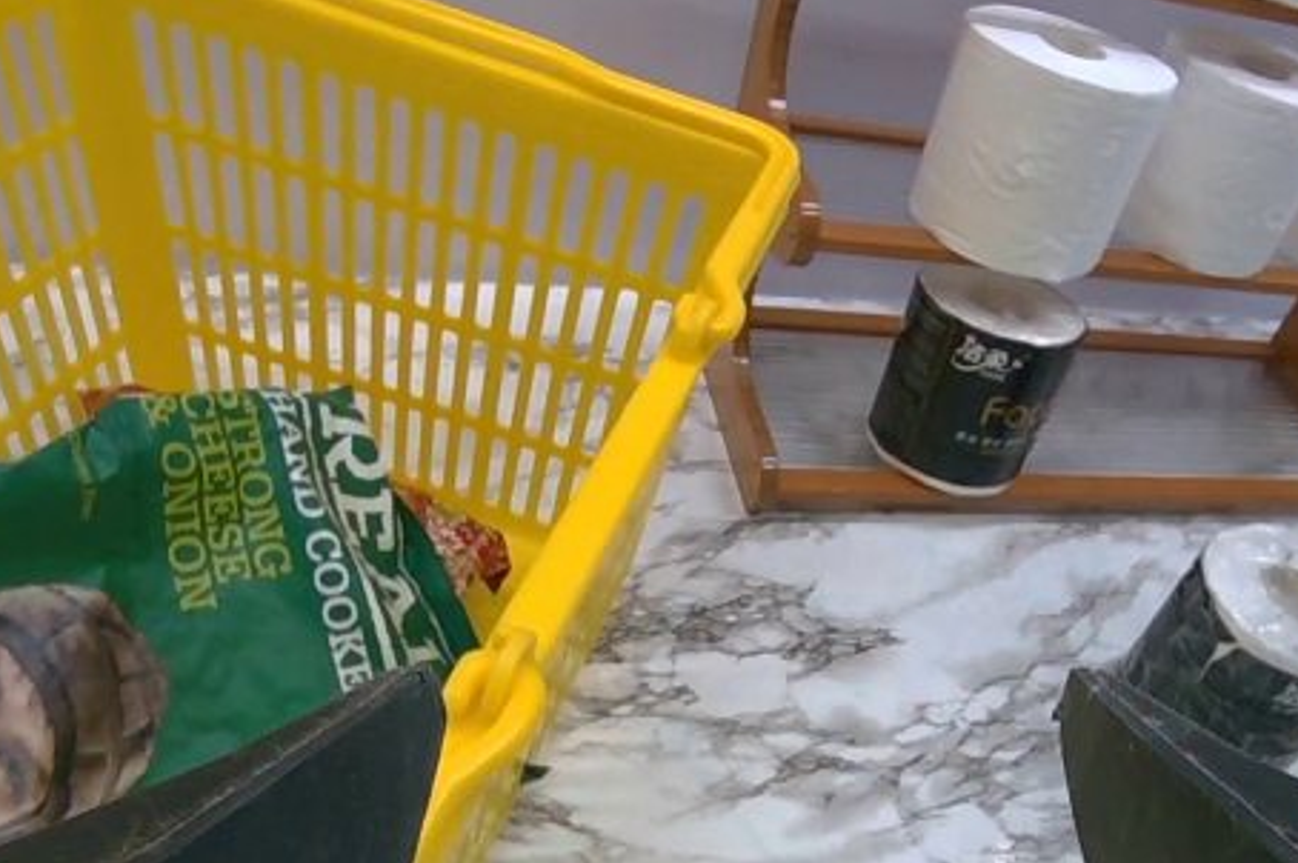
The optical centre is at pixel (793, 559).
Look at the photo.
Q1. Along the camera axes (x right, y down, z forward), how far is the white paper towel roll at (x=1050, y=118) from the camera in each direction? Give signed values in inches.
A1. (4.9, -8.3, 21.1)

